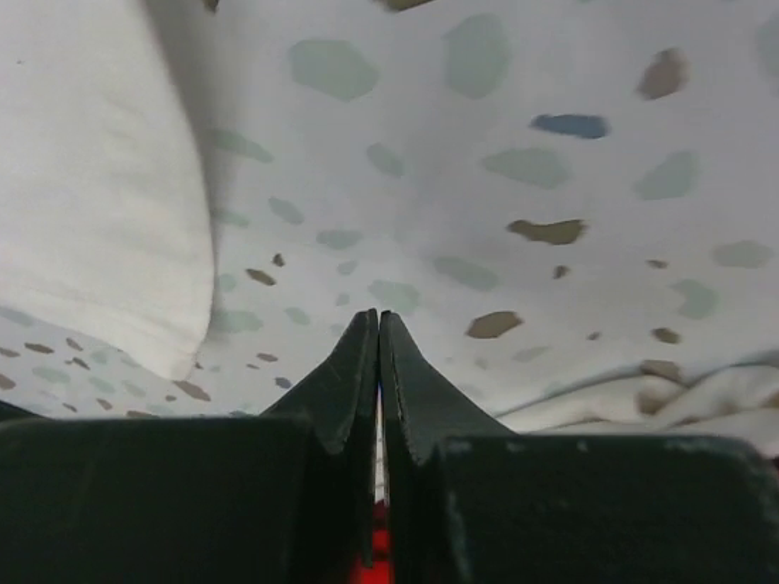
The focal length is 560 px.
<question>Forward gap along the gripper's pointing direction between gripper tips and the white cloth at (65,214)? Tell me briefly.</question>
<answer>Around 1.5 inches to go.</answer>
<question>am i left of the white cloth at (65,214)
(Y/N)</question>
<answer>N.</answer>
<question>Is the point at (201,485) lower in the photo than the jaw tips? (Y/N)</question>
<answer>Y.</answer>
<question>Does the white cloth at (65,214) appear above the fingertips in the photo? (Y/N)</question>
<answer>Y.</answer>
